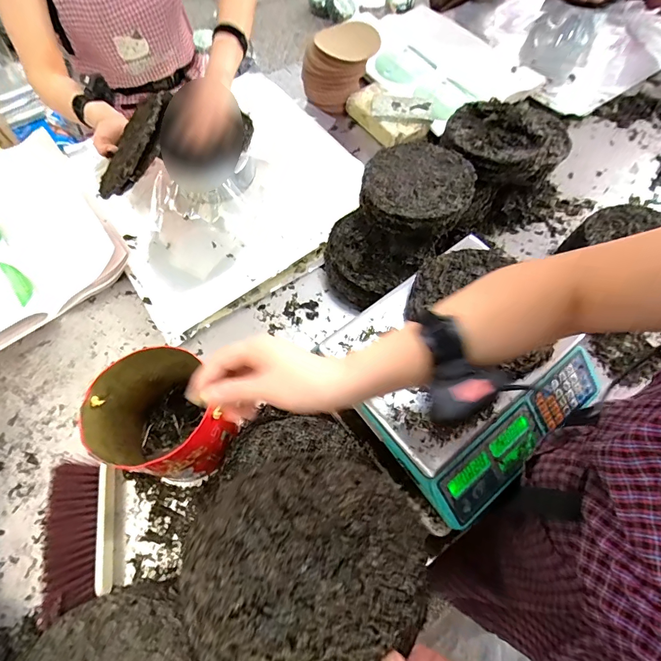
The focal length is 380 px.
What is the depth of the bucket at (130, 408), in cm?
58.5
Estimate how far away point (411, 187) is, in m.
0.694
